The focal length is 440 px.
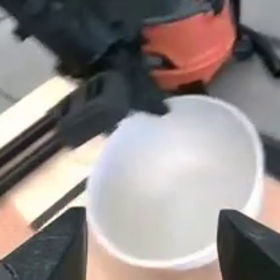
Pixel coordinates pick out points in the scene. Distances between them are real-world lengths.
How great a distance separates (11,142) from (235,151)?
1.460 ft

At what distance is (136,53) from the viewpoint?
31.8 centimetres

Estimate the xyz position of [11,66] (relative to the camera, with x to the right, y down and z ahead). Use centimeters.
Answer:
(-67.8, -38.4, 225.7)

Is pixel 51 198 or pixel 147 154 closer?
pixel 147 154

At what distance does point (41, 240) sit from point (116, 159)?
0.330m

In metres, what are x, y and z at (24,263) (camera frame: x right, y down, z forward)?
(-0.020, 0.021, 0.073)

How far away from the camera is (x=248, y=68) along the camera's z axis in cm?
196.6

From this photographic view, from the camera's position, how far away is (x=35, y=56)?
228.8 centimetres

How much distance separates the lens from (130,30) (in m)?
0.303

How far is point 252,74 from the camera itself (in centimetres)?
193.6

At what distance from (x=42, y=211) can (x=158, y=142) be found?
0.917 feet

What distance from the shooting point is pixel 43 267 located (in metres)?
0.072

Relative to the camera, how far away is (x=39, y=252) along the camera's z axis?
7.8cm

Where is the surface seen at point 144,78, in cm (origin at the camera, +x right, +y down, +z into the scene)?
(0.3, -4.5, 32.7)

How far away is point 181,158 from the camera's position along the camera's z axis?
428 millimetres

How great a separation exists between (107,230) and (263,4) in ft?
7.035

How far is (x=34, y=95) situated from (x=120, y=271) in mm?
487

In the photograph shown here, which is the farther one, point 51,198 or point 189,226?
point 51,198

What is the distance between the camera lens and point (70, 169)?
67.6 cm

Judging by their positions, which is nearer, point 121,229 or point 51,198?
point 121,229

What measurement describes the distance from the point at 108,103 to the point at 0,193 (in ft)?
1.432
